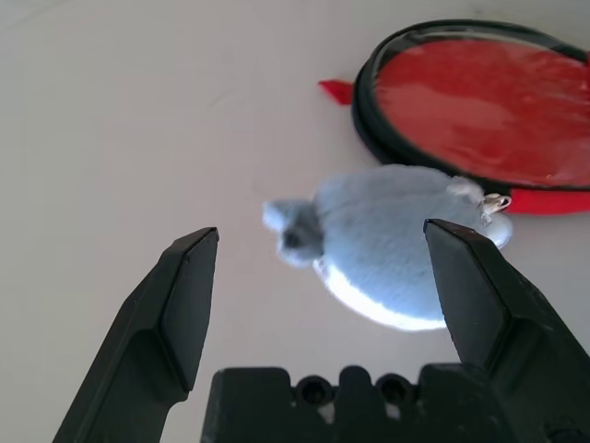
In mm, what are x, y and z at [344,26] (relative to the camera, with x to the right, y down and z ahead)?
(46, -187, 343)

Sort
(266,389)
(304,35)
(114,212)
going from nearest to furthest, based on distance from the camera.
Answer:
(266,389), (114,212), (304,35)

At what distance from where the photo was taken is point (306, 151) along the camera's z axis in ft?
0.845

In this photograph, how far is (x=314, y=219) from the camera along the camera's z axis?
161 millimetres

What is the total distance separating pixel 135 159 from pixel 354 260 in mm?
177

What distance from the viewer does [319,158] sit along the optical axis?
255 mm

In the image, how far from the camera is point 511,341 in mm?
75

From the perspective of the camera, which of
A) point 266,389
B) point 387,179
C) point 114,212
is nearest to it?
point 266,389

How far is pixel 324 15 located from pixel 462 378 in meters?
0.371

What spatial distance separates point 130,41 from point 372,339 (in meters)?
0.318

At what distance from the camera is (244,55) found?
315mm

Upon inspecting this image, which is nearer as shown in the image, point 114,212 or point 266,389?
point 266,389

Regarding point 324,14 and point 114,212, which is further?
point 324,14

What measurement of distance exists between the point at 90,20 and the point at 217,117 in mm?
183

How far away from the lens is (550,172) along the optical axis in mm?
236

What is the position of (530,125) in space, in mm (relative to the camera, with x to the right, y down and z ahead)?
(168, -70, 259)

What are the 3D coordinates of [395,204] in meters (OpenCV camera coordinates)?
(0.043, -0.008, 0.155)

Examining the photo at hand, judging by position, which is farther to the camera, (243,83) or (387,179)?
(243,83)

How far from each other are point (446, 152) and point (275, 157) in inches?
4.60

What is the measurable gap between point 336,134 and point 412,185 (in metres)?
0.120

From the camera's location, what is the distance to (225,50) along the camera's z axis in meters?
0.319

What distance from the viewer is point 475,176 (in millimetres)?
218

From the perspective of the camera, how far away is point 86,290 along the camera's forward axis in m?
0.197
